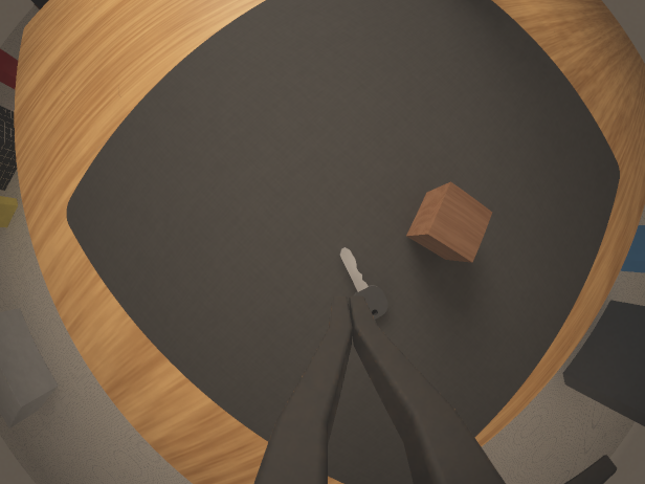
The spot at (83, 207) — depth in millimetres? Return JSON. -> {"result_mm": 155}
From where this photo was taken, how far away is the spot at (514, 153) in millimetres? Return JSON. -> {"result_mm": 171}
Calculate the distance from the key at (362, 287) to the spot at (569, 420). I need it in millimetres. Return JSON. -> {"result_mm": 2247}
Compute the depth of the key at (362, 287) in camera coordinates. I need it in millimetres. Return JSON. -> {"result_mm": 161}
Work out how far the spot at (34, 312) is from the camera's viewpoint. I need it in millimetres. Return JSON. -> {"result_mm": 822}
What's the camera depth reading for the cube at (450, 223) in millimetres? Return JSON. -> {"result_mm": 133}
